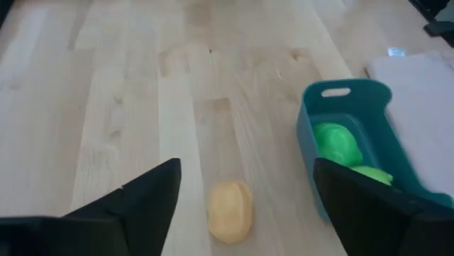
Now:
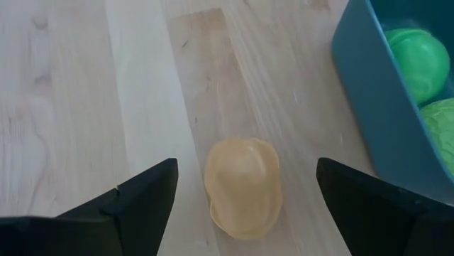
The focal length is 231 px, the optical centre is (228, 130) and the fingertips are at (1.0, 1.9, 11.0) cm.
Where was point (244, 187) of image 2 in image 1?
[229, 208]
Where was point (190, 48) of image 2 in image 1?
[206, 121]
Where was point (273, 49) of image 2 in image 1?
[259, 125]
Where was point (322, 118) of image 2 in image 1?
[286, 171]
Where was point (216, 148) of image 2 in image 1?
[215, 185]
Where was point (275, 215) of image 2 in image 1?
[247, 228]
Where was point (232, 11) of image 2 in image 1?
[235, 100]
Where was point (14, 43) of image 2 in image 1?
[102, 111]
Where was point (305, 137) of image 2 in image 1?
[273, 183]
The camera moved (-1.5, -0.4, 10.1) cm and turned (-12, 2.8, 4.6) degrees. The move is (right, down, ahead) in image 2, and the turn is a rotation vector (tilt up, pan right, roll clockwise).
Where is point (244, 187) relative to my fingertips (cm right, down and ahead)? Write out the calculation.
Same point in image 1: (229, 208)
Lens distortion: small
Corrected for the turn = (229, 208) rotated by (12, -2.8, -4.6) degrees = (222, 157)
Shift in y = 157 - 187 = -30 px
Pixels from centre = 157 - 130 = 27 px
Depth = (focal length · move down - pixels from centre · move ahead) / shift = (231 · (-0.4) - 27 · 10.1) / (-30) = (-92.4 - 272.7) / (-30) = -365.1 / (-30) = 12.2 cm
Right of the camera = (x - centre x) · depth / focal length = (244 - 228) · 12.2 / 231 = 0.8 cm
Down from the camera = (y - centre y) · depth / focal length = (187 - 130) · 12.2 / 231 = 3.0 cm
From the fingertips = (right, down, depth) - fingertips = (0.8, 3.0, 12.2) - (1.0, 1.9, 11.0) = (-0.2, 1.1, 1.2) cm
Would the fingertips close on that exact spot? maybe
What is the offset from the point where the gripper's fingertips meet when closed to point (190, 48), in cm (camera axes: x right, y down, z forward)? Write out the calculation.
Same point in image 1: (206, 121)
Lens distortion: small
Corrected for the turn = (206, 121) rotated by (12, -2.8, -4.6) degrees = (191, 74)
Shift in y = 74 - 48 = 26 px
Pixels from centre = 74 - 130 = -56 px
Depth = (focal length · move down - pixels from centre · move ahead) / shift = (231 · (-0.4) - (-56) · 10.1) / 26 = (-92.4 - (-565.6)) / 26 = 473.2 / 26 = 18.2 cm
Right of the camera = (x - centre x) · depth / focal length = (190 - 228) · 18.2 / 231 = -3.0 cm
Down from the camera = (y - centre y) · depth / focal length = (48 - 130) · 18.2 / 231 = -6.5 cm
From the fingertips = (right, down, depth) - fingertips = (-3.0, -6.5, 18.2) - (1.0, 1.9, 11.0) = (-4.0, -8.4, 7.2) cm
Would the fingertips close on that exact spot? no
